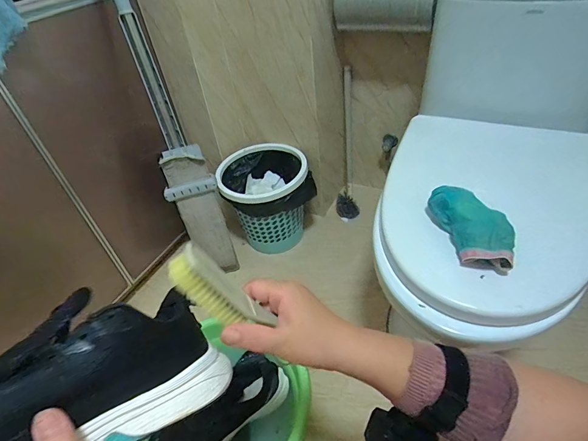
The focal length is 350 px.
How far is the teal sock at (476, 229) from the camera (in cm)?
54.2
